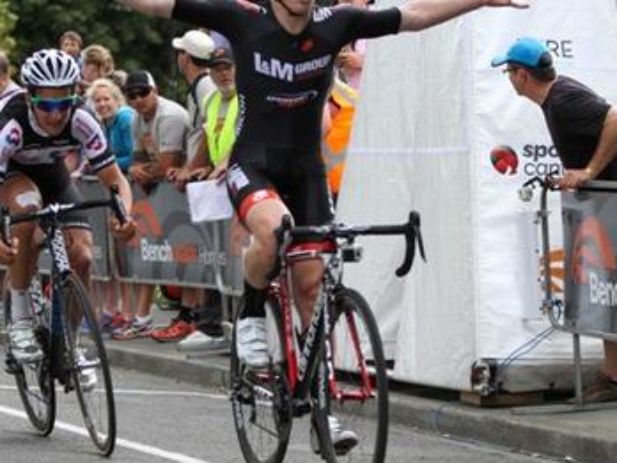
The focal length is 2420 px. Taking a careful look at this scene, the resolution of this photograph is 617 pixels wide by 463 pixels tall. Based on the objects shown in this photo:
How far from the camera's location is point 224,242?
1735 centimetres

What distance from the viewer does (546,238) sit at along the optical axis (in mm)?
13340

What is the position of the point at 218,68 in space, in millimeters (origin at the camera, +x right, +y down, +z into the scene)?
(-610, -1112, 16482)

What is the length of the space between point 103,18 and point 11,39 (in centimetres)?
555

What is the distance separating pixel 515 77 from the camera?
1307 cm

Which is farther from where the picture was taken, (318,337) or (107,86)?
(107,86)

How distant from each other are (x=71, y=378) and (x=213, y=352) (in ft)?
16.7

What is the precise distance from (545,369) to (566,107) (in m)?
1.58

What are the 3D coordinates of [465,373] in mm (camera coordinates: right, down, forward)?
(885, 800, 13643)

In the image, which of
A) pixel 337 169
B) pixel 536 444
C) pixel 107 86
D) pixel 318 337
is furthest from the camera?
pixel 107 86

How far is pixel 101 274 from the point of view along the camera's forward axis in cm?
1920

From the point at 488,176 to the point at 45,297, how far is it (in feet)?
8.81

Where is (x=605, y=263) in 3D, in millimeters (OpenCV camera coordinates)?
(1559, 168, 12718)

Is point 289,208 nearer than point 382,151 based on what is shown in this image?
Yes

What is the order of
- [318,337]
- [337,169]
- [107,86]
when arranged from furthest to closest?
1. [107,86]
2. [337,169]
3. [318,337]

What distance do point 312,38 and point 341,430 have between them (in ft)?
5.77

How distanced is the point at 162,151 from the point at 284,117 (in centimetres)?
751

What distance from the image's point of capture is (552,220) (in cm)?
1386

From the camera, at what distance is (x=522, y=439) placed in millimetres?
12684

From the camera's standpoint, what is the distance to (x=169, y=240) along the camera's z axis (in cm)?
1817

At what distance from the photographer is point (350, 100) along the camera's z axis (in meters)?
15.8

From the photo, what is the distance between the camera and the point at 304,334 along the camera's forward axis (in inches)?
419
